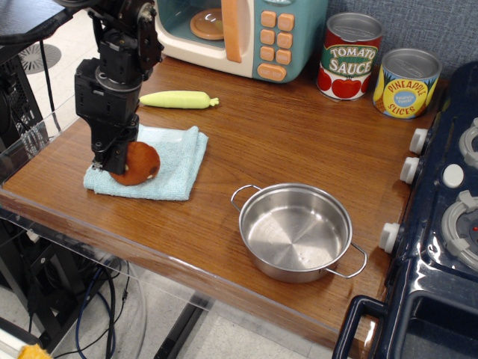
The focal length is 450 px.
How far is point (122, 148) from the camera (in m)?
0.42
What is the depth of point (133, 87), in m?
0.39
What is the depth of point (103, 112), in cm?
40.7
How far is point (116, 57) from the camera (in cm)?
36.8
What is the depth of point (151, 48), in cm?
37.6
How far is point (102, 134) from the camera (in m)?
0.40
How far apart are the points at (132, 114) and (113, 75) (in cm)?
5.4
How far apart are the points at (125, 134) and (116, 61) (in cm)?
10.1
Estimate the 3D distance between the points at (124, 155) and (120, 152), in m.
0.01
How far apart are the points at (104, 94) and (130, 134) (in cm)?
7.1
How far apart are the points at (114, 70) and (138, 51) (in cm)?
3.2
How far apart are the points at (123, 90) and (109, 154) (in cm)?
6.5
